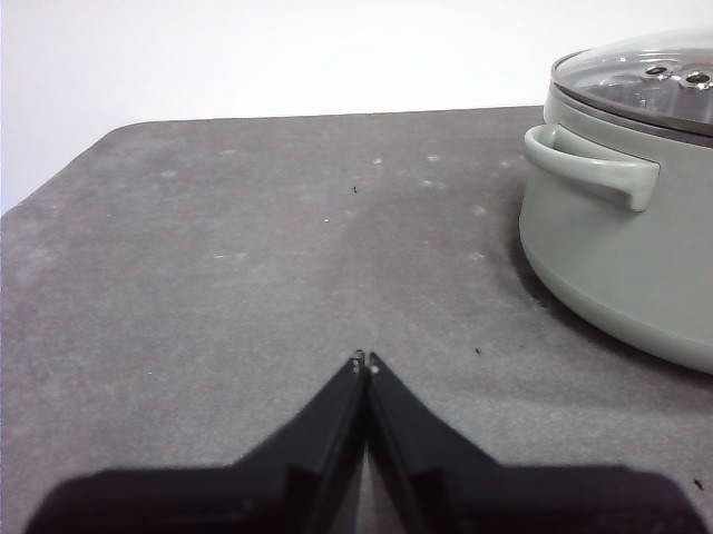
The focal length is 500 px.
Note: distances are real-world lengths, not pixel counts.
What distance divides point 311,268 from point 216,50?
46.1 centimetres

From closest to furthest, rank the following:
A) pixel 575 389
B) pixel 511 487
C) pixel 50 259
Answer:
pixel 511 487, pixel 575 389, pixel 50 259

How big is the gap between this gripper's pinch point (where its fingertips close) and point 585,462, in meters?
0.162

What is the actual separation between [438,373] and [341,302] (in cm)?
9.4

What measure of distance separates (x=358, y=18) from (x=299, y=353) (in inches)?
21.53

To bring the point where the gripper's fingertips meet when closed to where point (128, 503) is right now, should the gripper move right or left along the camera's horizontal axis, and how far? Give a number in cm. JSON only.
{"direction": "left", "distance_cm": 2.4}

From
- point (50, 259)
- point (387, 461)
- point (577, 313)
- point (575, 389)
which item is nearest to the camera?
point (387, 461)

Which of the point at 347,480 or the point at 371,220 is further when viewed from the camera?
the point at 371,220

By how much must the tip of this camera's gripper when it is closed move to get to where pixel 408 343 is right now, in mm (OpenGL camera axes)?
(27, -21, -183)

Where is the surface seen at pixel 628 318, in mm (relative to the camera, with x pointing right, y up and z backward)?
(143, -28, -275)

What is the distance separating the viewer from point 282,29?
0.692 metres

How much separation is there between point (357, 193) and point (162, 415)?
12.10 inches

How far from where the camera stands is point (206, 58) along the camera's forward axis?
0.708m

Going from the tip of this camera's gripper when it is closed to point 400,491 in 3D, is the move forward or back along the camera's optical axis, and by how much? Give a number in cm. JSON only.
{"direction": "back", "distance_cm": 5.3}

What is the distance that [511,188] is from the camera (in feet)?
1.679

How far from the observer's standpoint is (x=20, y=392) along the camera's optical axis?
0.948 ft

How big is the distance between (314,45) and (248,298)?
47.8 centimetres

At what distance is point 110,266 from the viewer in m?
0.403

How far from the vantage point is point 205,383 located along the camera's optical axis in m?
0.291

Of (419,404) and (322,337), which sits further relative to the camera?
(322,337)

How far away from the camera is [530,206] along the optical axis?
1.111 feet

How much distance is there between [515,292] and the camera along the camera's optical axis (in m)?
0.359

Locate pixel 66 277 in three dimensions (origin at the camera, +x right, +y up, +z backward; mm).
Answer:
(-230, -8, -392)

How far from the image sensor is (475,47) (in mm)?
727

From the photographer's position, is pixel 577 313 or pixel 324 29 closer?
pixel 577 313

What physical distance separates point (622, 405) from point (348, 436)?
0.221 m

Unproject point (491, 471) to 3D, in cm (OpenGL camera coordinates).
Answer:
(1.4, -2.3, -5.7)
